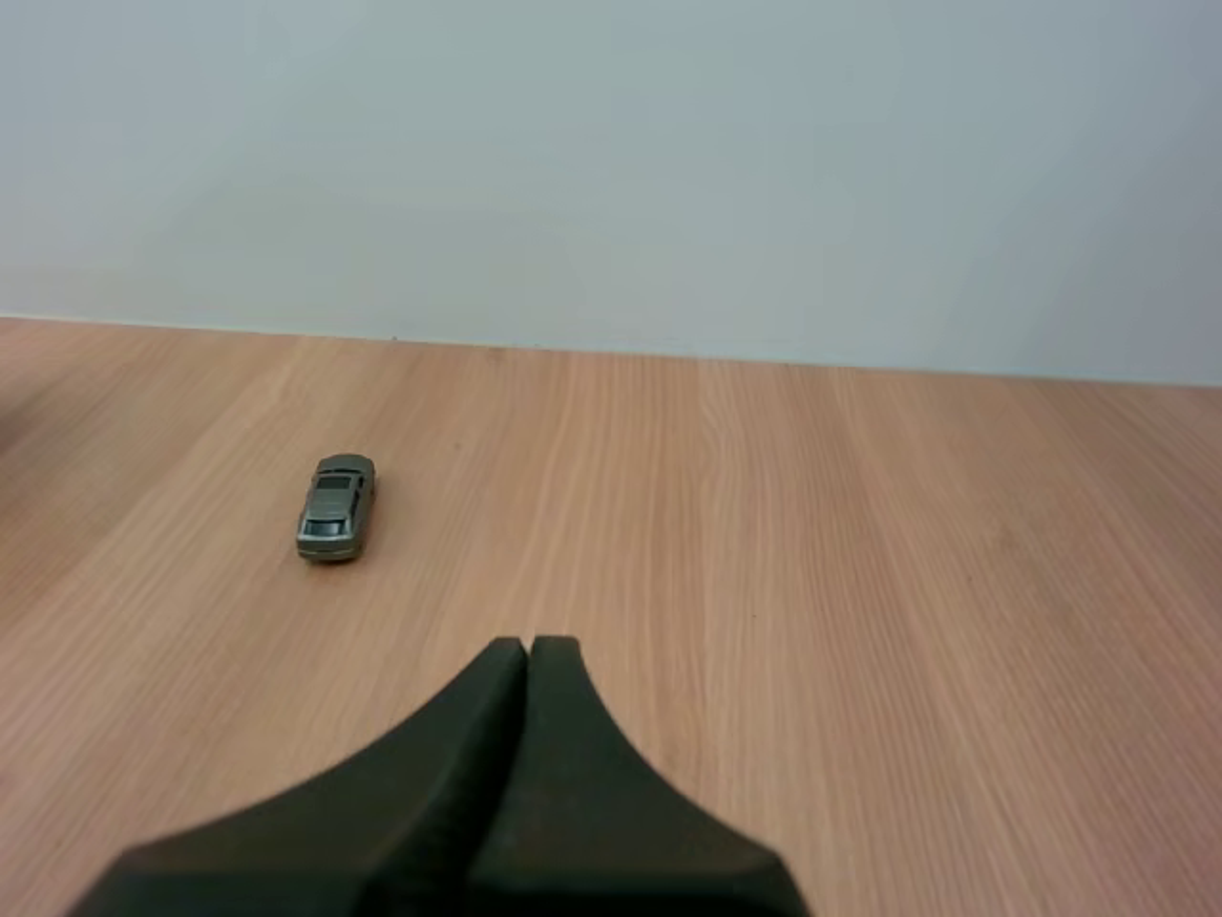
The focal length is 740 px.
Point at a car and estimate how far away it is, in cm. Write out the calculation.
Position in the image: (333, 526)
Edge pixels: (306, 502), (368, 514)
Apparent span = √((368 - 306)² + (514 - 502)²) = 63 px
Physical span ≈ 2.6 cm
Depth = focal length × physical span / apparent span = 740 × 2.6 / 63 = 30.5 cm
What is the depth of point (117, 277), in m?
0.484
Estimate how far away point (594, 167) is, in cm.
42.5
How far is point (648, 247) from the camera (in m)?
0.451
